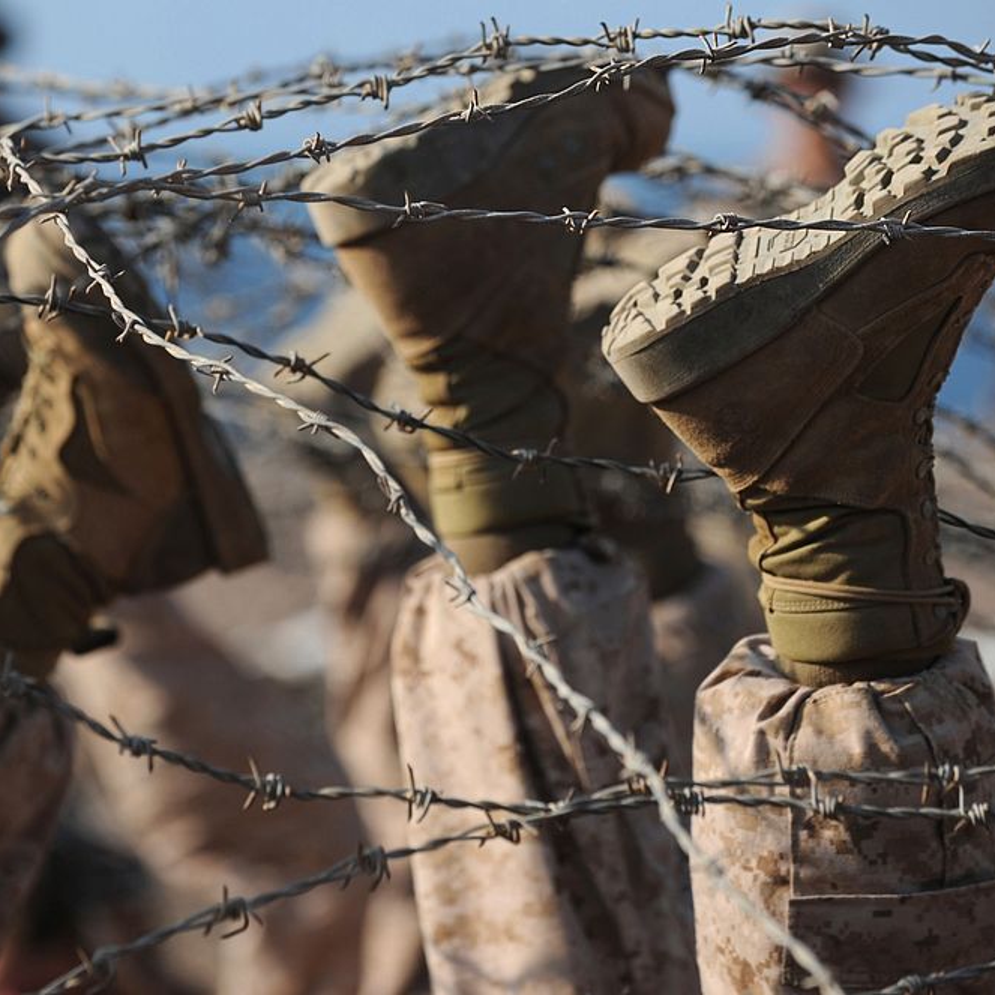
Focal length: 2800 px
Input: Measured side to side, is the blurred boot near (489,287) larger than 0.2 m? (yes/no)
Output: no
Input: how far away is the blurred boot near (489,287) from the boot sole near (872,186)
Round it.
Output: 0.3 m
